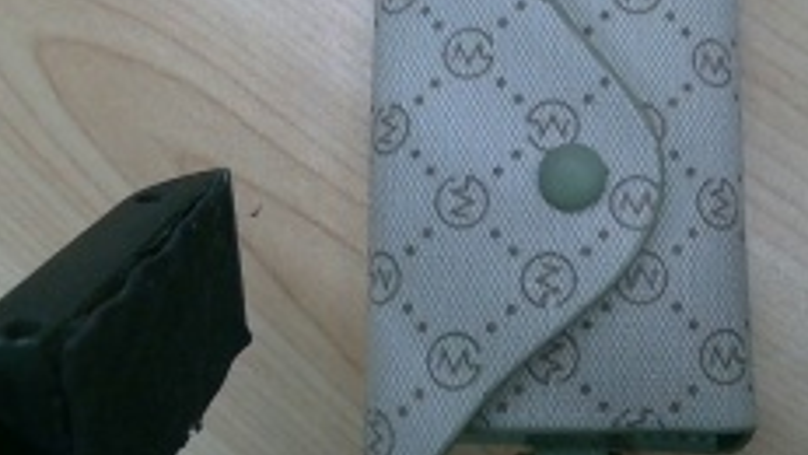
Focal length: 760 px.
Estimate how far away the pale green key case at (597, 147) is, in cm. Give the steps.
Physical span ≈ 6.2 cm
Opposite edges: (372, 147), (739, 147)
Apparent span = 739 - 372 = 367 px
Depth = focal length · physical span / apparent span = 760 · 6.2 / 367 = 12.8 cm
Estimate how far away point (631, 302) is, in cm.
12.0
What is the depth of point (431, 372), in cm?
11.5
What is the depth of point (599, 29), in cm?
13.0
